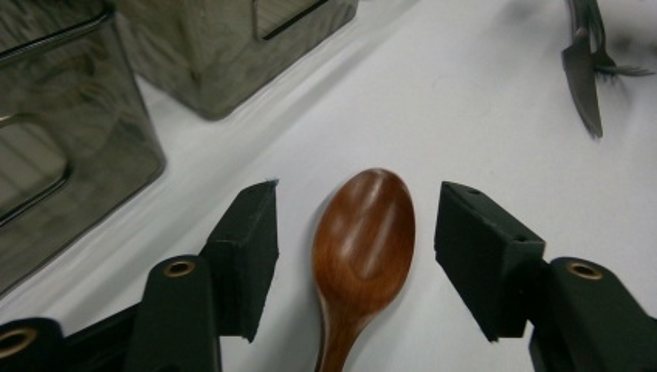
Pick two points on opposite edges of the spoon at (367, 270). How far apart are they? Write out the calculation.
Real size ≈ 3.9 cm
Edges: (313, 270), (408, 270)
Size in the image = 408 - 313 = 95 px
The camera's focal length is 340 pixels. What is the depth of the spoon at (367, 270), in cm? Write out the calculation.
Depth = focal length · real size / size in the image = 340 · 3.9 / 95 = 14.0 cm
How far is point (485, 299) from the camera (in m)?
0.074
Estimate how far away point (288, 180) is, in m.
0.170
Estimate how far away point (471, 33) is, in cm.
26.7
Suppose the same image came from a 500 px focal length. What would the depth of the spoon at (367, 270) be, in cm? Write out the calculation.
Depth = focal length · real size / size in the image = 500 · 3.9 / 95 = 20.5 cm
